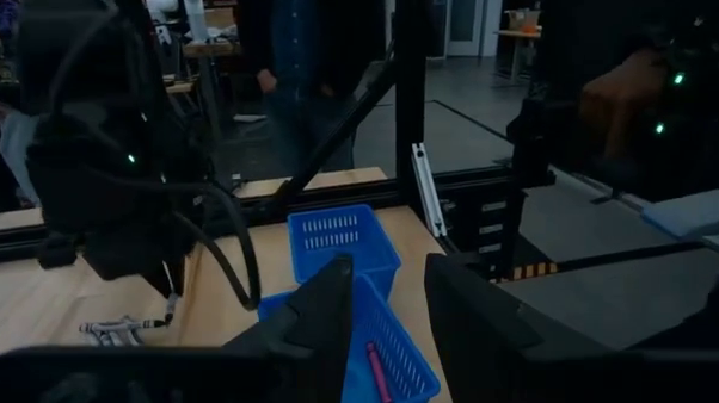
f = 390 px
Q: Judge whether the surface at column 423, row 174 lies more than 1000 millimeters away from the camera.
A: No
Q: Check whether the distance from the camera to the surface at column 178, row 10 is below 5700 millimeters.
A: Yes
Q: is the surface at column 397, row 167 more distant from the lens than the surface at column 215, row 312
A: Yes
Q: I wonder if the surface at column 588, row 236 is further away from the camera than the surface at column 128, row 330.
A: Yes
Q: Can you estimate how far the surface at column 178, row 10 is from the surface at column 397, row 167? I need it in mm.
A: 2306
